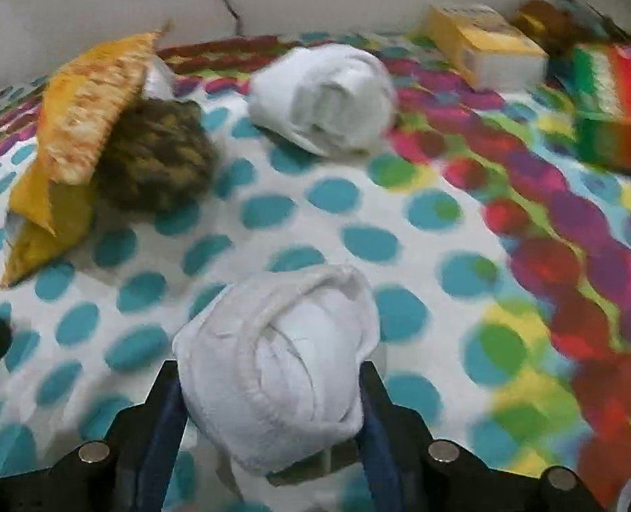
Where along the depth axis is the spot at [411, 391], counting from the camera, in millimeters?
130
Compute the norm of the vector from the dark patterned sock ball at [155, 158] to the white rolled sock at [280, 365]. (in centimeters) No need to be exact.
12
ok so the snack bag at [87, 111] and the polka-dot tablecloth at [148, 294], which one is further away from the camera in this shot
polka-dot tablecloth
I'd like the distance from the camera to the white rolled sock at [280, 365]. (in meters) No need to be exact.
0.09
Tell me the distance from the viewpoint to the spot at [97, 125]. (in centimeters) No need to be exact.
12
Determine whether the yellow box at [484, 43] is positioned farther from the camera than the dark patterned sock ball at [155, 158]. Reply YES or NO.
YES
